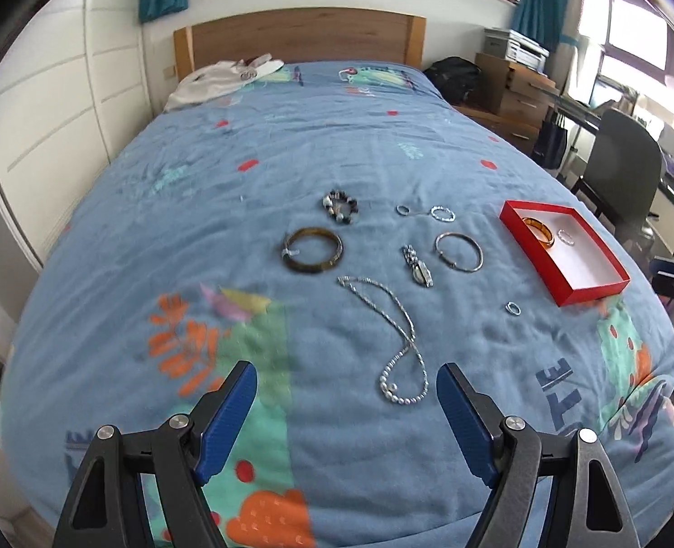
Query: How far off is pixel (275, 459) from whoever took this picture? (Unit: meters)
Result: Approx. 0.193 m.
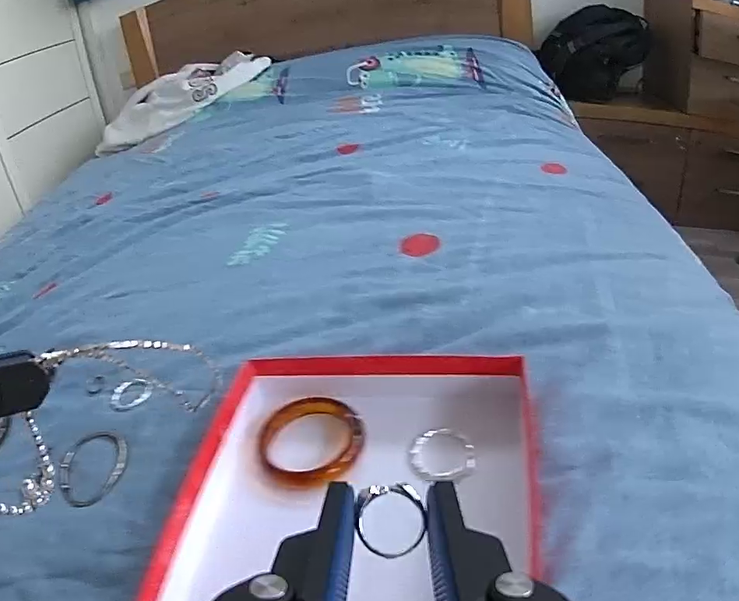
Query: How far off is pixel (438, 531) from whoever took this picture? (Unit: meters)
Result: Approx. 0.095 m.
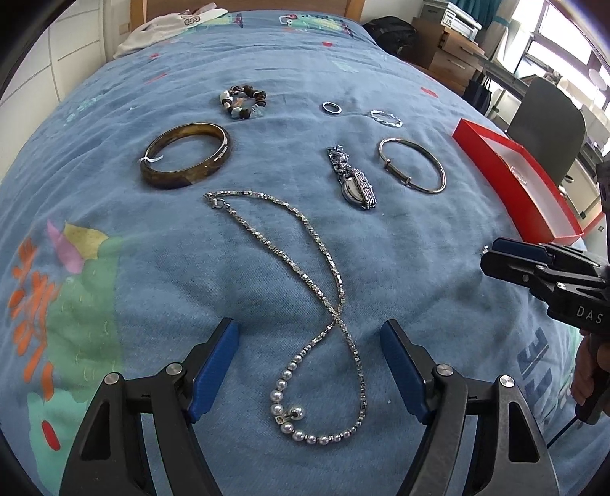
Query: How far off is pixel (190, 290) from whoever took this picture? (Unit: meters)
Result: Approx. 0.110 m.
